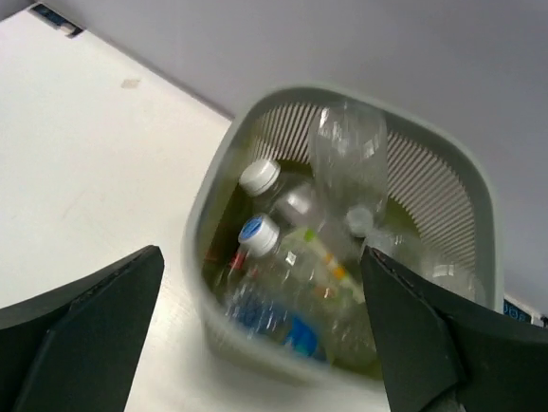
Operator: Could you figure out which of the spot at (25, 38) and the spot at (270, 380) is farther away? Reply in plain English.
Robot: The spot at (25, 38) sits farther back.
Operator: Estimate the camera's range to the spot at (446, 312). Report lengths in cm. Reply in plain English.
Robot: Roughly 8.3 cm.
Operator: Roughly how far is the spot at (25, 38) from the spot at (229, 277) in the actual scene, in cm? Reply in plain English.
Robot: Roughly 65.1 cm in a straight line.
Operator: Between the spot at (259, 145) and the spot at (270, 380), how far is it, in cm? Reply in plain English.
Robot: About 31.9 cm.
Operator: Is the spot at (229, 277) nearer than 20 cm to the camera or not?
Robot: No.
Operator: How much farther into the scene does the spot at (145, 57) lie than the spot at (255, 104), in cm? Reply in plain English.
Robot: Around 37.5 cm, I think.
